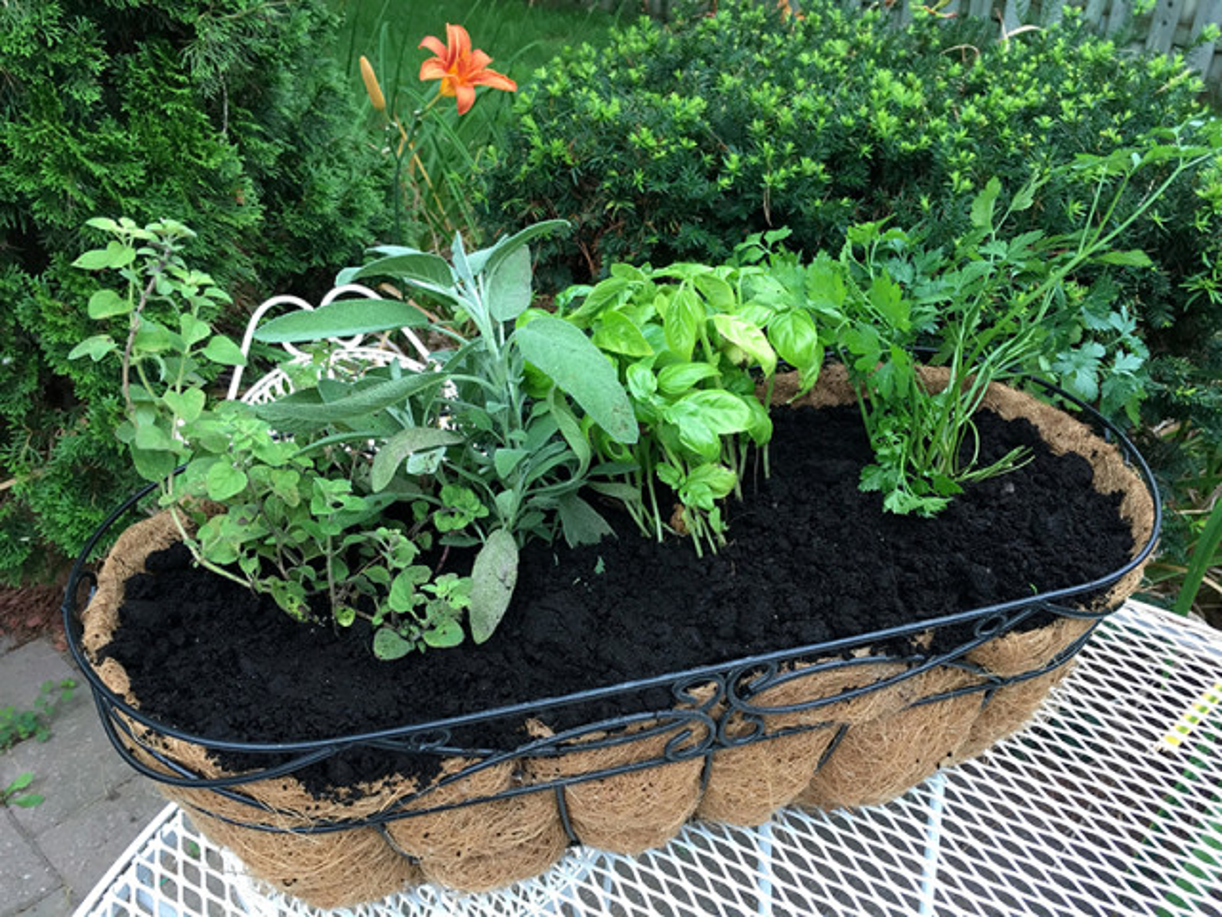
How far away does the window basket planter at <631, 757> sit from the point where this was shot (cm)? 78.4 centimeters
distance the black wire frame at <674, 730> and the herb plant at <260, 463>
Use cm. 33.6 centimeters
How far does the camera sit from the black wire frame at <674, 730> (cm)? 78.2 centimeters
